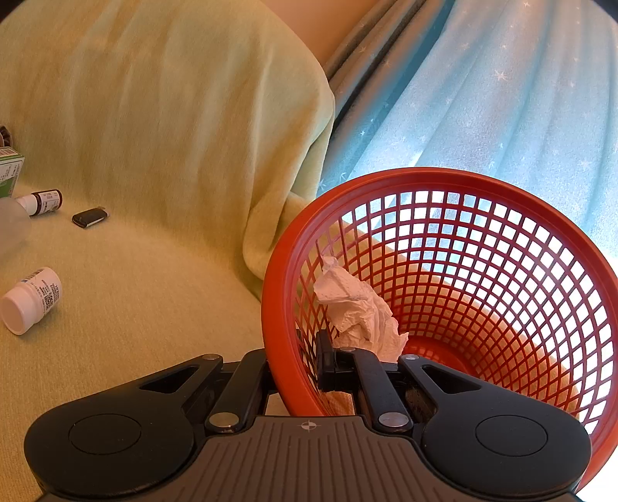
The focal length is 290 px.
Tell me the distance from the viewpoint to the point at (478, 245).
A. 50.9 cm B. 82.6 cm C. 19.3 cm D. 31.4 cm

C.

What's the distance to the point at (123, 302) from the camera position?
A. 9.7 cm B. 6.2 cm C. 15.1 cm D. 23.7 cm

D.

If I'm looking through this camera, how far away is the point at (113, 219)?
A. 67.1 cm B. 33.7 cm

B.

